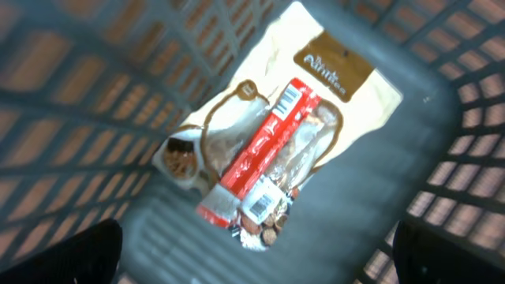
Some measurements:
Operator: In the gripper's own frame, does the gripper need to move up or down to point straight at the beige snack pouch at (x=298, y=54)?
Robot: Up.
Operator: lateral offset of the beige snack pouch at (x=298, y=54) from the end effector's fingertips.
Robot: Right 4.7 cm.
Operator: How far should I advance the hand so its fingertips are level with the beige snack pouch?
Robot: 20.4 cm.
